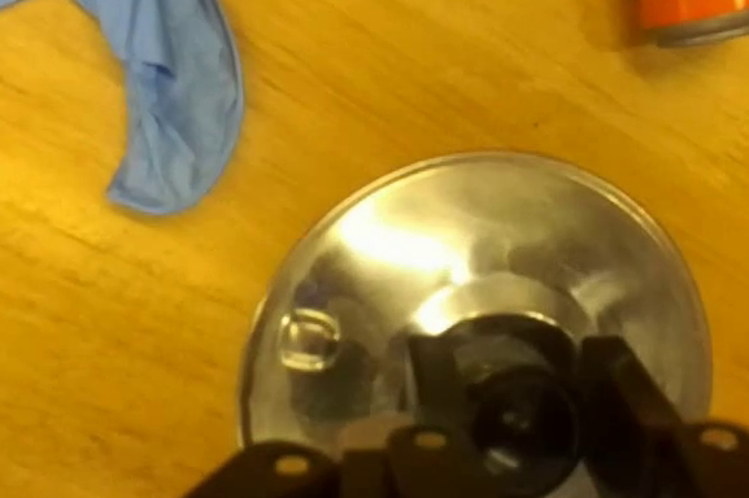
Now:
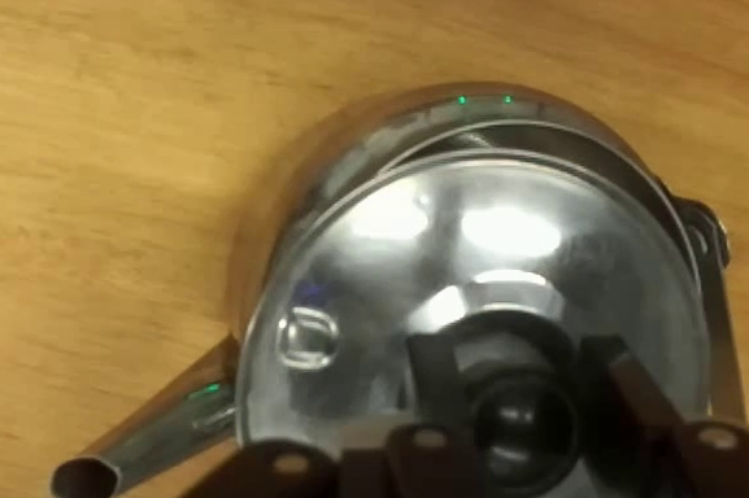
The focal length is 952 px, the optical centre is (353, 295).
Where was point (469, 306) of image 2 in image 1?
moved
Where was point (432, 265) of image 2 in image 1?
moved
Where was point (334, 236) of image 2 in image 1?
moved
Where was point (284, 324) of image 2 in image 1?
moved
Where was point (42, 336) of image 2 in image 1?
out of view
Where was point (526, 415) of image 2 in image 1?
moved
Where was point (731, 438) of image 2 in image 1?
on the gripper
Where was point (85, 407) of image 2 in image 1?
out of view
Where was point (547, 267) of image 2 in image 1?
moved
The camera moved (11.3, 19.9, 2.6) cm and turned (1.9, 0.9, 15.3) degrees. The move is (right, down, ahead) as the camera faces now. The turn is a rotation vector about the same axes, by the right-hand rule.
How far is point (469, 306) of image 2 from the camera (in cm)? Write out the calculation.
Same point in image 1: it moved, so can't triangulate
Estimated depth ~ 17.5 cm
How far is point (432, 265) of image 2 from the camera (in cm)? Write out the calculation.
Same point in image 1: it moved, so can't triangulate
Estimated depth ~ 17.5 cm
